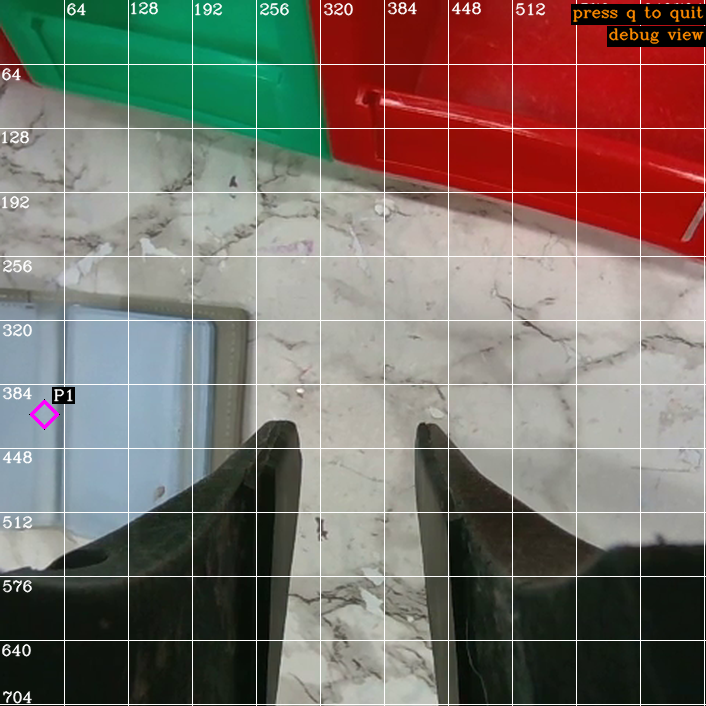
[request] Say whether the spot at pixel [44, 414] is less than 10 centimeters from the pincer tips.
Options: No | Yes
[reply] No
